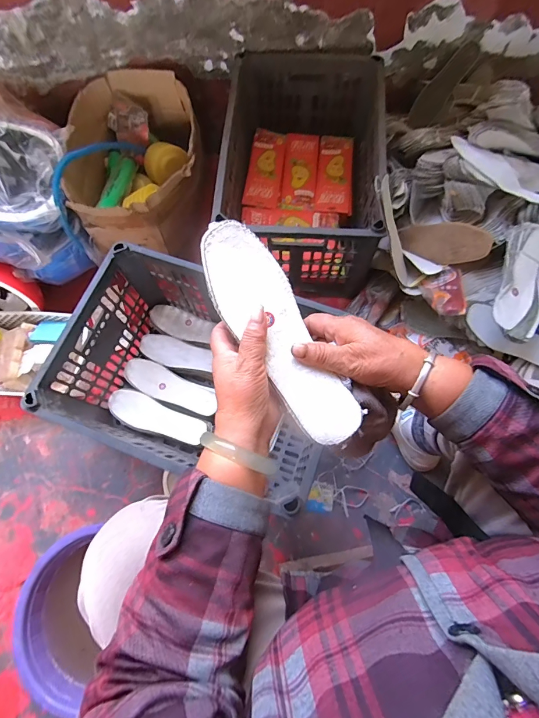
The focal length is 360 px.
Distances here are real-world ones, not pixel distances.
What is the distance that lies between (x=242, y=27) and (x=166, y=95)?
228mm

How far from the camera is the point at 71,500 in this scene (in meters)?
0.812

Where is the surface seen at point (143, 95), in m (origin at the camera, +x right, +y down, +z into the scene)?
(-0.311, -0.652, 0.863)

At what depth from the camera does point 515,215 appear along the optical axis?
745 millimetres

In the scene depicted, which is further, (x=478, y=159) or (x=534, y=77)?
(x=534, y=77)

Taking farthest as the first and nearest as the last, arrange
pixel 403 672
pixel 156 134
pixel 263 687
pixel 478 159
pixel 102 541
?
pixel 156 134, pixel 478 159, pixel 102 541, pixel 263 687, pixel 403 672

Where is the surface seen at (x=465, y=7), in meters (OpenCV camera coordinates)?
(0.462, -0.827, 0.820)

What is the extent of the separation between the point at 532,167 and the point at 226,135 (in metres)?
0.631

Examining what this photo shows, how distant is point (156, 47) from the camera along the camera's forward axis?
80.7cm

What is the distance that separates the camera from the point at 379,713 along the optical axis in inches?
7.50

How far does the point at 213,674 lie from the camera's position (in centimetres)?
26.1

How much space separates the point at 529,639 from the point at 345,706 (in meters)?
0.108

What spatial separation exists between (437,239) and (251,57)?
616mm

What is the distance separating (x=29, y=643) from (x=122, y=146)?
1.087 m

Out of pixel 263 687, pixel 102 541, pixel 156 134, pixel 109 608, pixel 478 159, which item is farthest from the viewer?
pixel 156 134

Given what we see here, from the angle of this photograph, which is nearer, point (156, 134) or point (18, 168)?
point (18, 168)

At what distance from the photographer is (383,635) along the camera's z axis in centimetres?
22.8

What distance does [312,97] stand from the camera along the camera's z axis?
92.8 cm

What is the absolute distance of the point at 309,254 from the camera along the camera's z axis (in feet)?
2.574

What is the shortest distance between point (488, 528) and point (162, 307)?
0.746 metres

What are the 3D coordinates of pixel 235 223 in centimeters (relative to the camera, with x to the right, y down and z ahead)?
(-3.3, -13.2, 34.4)

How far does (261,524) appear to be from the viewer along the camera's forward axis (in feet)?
1.024

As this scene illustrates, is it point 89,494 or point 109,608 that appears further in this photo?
point 89,494
